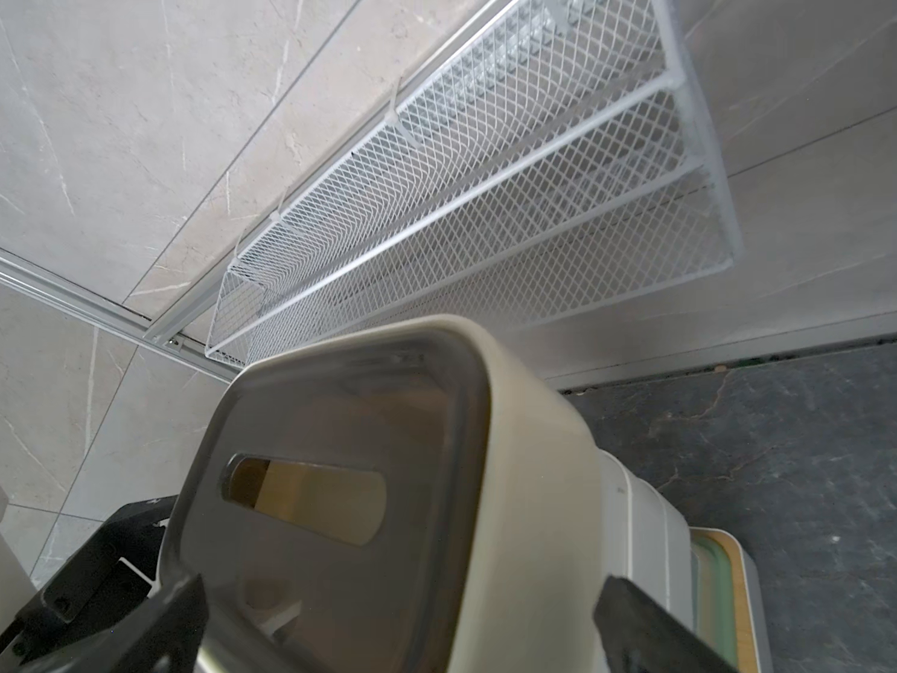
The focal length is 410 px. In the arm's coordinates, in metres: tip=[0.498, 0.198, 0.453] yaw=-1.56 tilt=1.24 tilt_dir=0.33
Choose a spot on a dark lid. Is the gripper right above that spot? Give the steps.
Dark lid: pixel (354, 587)
Spot straight below the gripper: (413, 595)
Gap right in the image ≈ -0.022 m
Gap up in the image ≈ 0.004 m
Image right, in the arm's axes = (cos(yaw), sin(yaw)) = (cos(-1.56), sin(-1.56)) = (0.011, -1.000)
Image up, in the arm's axes = (-sin(yaw), cos(yaw)) = (1.000, 0.011)
Move = gap right × image right + gap up × image up = -0.022 × (0.011, -1.000) + 0.004 × (1.000, 0.011) = (0.004, 0.022) m
Target = tip + move = (0.498, 0.198) + (0.004, 0.022) = (0.502, 0.220) m
Distance to move = √(0.004² + 0.022²) = 0.022 m
Lined up (within 0.02 m)? 0.022 ≥ 0.02, so no
